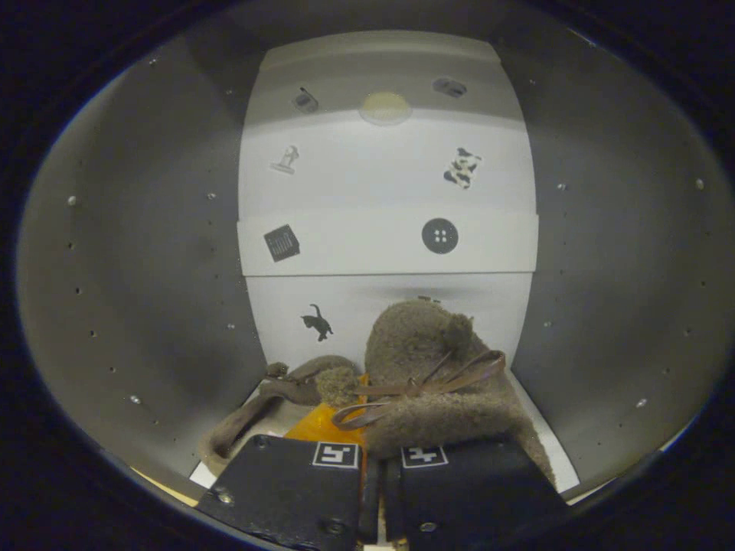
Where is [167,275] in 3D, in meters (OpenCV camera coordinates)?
(-0.159, 0.000, 0.146)

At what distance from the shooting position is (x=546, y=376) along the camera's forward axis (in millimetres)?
187

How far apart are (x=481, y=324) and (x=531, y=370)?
9.3cm

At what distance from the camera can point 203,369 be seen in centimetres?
17.2

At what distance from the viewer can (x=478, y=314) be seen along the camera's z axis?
0.822 ft

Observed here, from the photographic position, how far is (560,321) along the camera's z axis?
7.23 inches

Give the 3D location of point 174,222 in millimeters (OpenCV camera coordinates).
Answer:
(-161, -51, 151)

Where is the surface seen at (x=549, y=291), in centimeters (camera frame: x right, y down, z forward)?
(18.9, 1.9, 20.5)

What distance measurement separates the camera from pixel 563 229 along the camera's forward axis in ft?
0.582

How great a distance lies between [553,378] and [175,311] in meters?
0.356

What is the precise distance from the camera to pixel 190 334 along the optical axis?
0.166m

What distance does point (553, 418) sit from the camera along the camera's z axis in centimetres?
14.5

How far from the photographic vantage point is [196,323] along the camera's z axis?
6.95 inches

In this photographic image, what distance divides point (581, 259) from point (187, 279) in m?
0.345

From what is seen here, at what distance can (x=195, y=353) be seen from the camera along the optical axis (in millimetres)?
168

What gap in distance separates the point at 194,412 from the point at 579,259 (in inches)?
14.87

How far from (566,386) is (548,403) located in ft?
0.121

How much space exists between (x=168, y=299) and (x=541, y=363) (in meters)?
0.363
